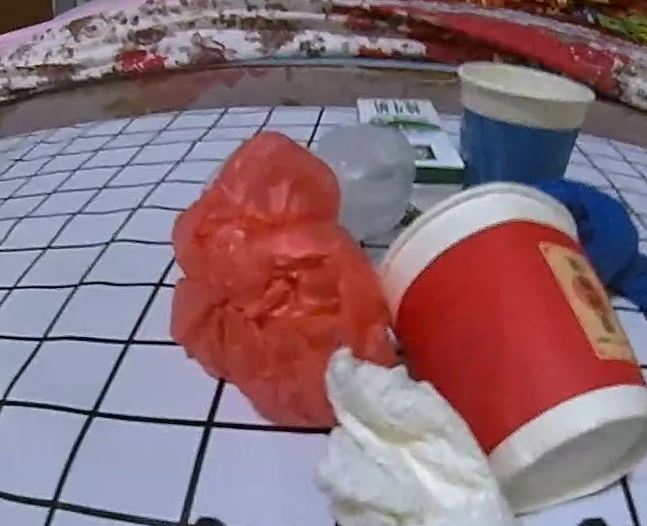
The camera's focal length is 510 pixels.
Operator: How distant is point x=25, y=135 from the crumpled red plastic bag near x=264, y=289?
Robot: Measured in 3D, the distance from the crumpled red plastic bag near x=264, y=289 to point x=25, y=135 is 18.6 inches.
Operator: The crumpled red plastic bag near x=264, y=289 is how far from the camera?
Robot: The estimated depth of the crumpled red plastic bag near x=264, y=289 from the camera is 5.8 inches.
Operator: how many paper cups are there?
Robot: two cups
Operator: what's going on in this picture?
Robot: a crumpled red plastic bag, a tipped red cup, a blue and white cup, a wad of white tissue and a few other bits are sitting on a white surface with a black grid pattern.
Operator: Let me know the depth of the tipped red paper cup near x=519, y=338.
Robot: The distance from the camera to the tipped red paper cup near x=519, y=338 is 4.4 inches.
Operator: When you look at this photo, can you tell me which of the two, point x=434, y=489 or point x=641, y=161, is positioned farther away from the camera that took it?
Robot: When point x=434, y=489 and point x=641, y=161 are compared by camera distance, the farther is point x=641, y=161.
